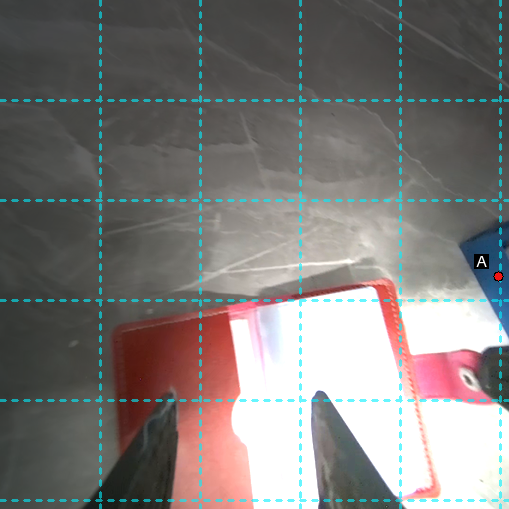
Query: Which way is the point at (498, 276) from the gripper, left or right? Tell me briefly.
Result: Should be right.
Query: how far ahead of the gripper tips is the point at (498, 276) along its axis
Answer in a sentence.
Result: I'd say 10.6 centimeters.
